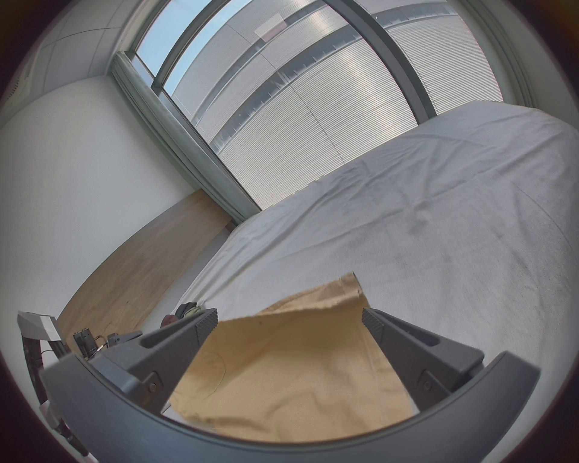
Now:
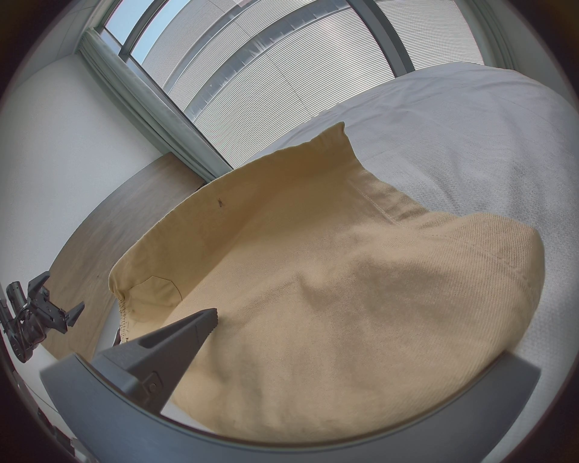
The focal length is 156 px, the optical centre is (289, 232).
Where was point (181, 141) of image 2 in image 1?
[212, 181]
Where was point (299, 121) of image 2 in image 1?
[323, 168]
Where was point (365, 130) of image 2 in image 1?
[384, 234]
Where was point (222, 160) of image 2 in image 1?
[250, 201]
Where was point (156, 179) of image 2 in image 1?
[187, 215]
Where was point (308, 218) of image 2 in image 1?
[326, 346]
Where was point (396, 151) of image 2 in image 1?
[402, 287]
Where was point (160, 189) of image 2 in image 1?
[191, 225]
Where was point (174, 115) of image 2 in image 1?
[206, 156]
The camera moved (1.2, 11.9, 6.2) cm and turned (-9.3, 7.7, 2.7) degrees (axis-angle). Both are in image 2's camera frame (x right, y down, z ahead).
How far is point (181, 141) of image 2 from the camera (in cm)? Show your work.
In image 1: (212, 181)
Lens distortion: too large to triangulate
Estimated depth ≈ 88.9 cm
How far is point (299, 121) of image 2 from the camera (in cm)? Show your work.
In image 1: (323, 168)
Lens distortion: too large to triangulate
Estimated depth ≈ 88.0 cm
